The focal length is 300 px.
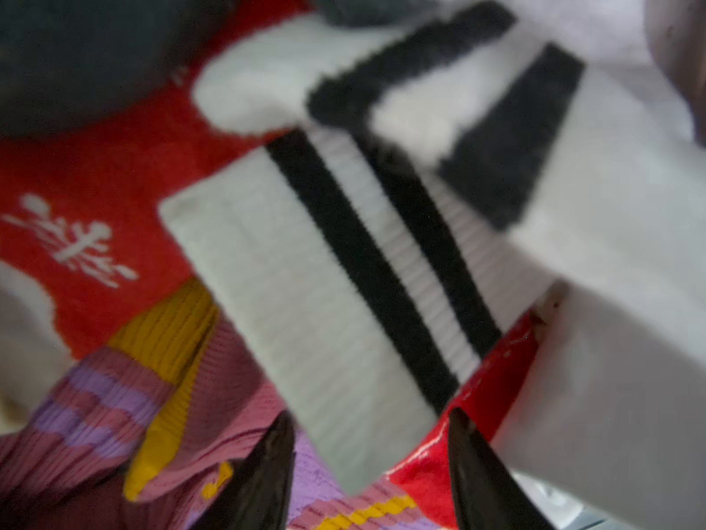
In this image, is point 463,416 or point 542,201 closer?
point 542,201

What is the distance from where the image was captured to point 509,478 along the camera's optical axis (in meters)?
0.065

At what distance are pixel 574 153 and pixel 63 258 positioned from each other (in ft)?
0.356

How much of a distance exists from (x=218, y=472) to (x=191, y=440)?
4.3 centimetres

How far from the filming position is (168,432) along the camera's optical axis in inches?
3.63

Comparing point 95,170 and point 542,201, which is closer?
point 542,201

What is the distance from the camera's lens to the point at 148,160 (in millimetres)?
68

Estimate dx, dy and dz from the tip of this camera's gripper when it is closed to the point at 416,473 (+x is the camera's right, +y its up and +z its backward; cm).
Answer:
(1.9, -2.8, -2.0)

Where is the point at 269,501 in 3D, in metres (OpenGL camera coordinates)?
(-0.020, -0.055, -0.077)

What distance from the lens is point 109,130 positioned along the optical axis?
0.065 meters

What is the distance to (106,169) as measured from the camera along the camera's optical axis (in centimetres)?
6.6

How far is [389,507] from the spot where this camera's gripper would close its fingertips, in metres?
0.072

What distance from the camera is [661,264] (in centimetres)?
4.4

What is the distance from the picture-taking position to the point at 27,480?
11.0cm

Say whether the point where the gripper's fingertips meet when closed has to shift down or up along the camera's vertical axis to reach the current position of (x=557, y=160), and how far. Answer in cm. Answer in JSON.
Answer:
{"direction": "up", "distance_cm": 6.4}

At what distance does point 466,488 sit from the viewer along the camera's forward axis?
0.258 feet

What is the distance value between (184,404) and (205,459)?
2.4 centimetres

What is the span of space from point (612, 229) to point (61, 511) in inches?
7.09

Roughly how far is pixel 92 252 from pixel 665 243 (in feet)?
0.370

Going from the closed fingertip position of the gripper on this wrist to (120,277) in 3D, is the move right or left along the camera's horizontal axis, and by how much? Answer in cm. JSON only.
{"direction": "left", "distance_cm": 6.3}

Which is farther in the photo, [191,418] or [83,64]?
[191,418]

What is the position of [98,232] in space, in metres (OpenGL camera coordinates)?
(-0.056, 0.007, -0.069)

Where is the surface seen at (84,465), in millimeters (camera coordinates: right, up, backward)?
(-94, -66, -112)

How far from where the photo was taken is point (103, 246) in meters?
0.071

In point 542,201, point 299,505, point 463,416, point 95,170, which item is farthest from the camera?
point 299,505

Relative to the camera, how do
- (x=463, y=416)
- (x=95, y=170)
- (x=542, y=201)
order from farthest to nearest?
(x=463, y=416)
(x=95, y=170)
(x=542, y=201)
